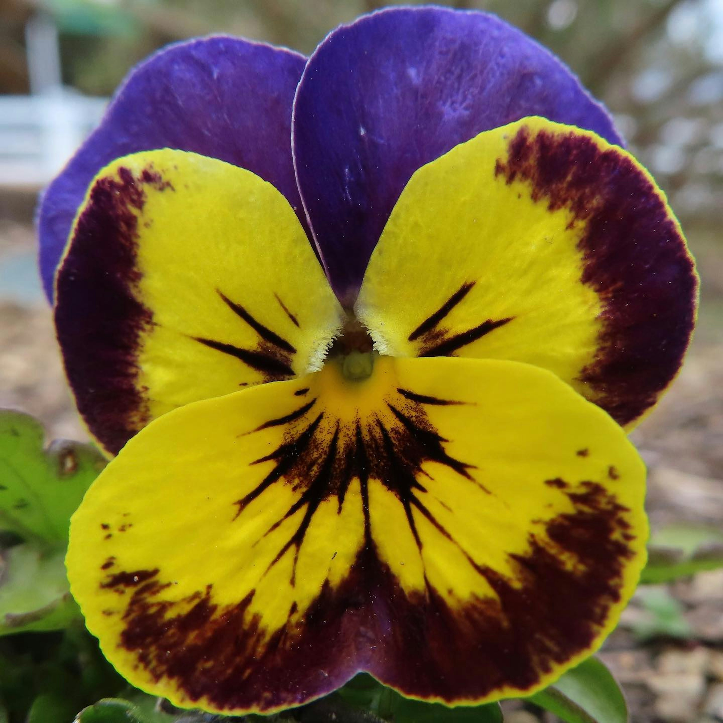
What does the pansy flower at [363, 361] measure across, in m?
approximately 0.053 m
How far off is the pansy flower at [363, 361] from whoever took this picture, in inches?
approximately 4.0 in
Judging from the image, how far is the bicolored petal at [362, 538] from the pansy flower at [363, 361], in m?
approximately 0.015 m
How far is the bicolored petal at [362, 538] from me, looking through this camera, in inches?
approximately 3.8 in
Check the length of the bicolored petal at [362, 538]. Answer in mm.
approximately 44 mm
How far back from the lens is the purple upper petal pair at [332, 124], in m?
approximately 0.101 m
